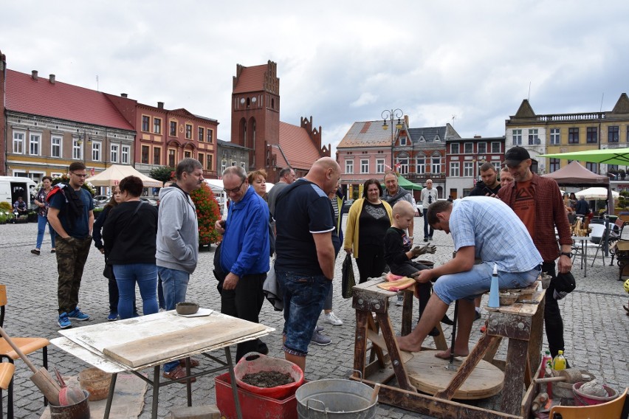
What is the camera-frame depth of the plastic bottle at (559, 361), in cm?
382.6
